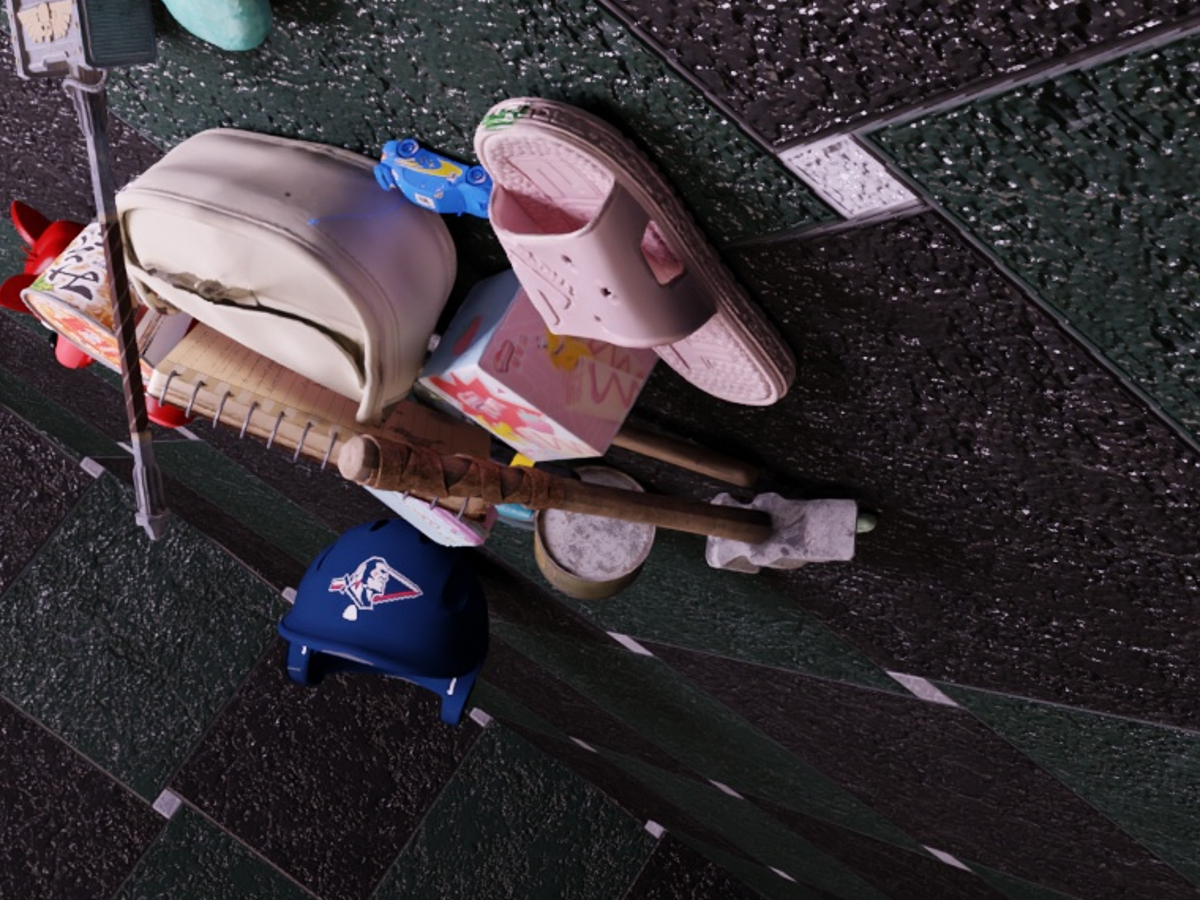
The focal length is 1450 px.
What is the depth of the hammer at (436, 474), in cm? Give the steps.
Edges: (340, 474), (856, 542)
Real size across the line of sight: about 31.2 cm
Size in the image = sqrt((856 - 340)^2 + (542 - 474)^2) = 520 px
Distance from the camera = focal length * real size / size in the image = 1450 * 31.2 / 520 = 87.0 cm
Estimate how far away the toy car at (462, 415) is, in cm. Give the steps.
Edges: (414, 387), (508, 446)
Real size across the line of sight: about 8.3 cm
Size in the image = sqrt((508 - 414)^2 + (446 - 387)^2) = 111 px
Distance from the camera = focal length * real size / size in the image = 1450 * 8.3 / 111 = 108.4 cm
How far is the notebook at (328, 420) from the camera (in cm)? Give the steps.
Edges: (149, 383), (497, 513)
Real size across the line of sight: about 24.5 cm
Size in the image = sqrt((497 - 149)^2 + (513 - 383)^2) = 371 px
Distance from the camera = focal length * real size / size in the image = 1450 * 24.5 / 371 = 95.8 cm
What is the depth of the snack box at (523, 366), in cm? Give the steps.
Edges: (448, 324), (623, 424)
Real size across the line of sight: about 11.8 cm
Size in the image = sqrt((623 - 448)^2 + (424 - 324)^2) = 202 px
Distance from the camera = focal length * real size / size in the image = 1450 * 11.8 / 202 = 84.7 cm
